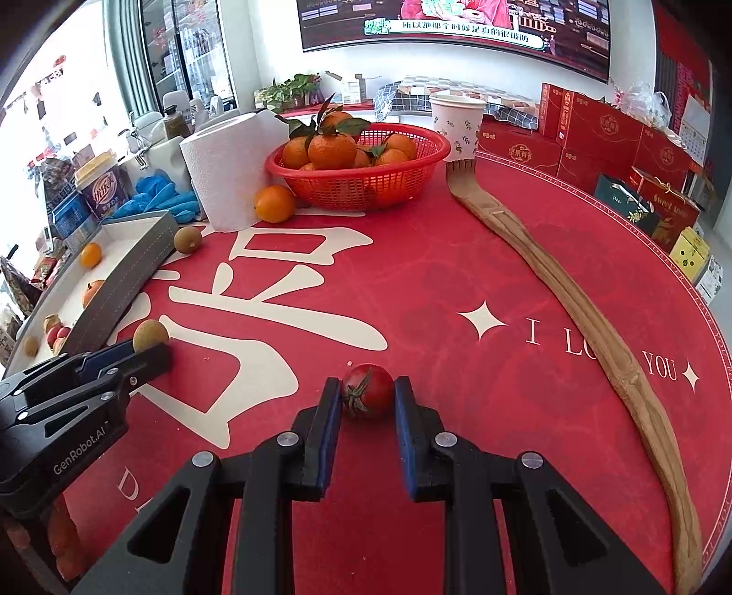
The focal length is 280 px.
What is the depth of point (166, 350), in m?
0.137
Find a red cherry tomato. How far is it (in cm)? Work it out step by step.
Pixel: (367, 387)
Endpoints: (342, 390), (394, 390)
Apparent size = 394 − 342 = 52 px
Physical size ≈ 2.0 cm
Distance = focal length × physical size ÷ apparent size = 280 × 2.0 ÷ 52 = 10.8 cm
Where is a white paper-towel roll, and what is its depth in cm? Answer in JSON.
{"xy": [224, 155], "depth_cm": 18.3}
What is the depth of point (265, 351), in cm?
15.0
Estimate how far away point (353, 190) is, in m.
0.199
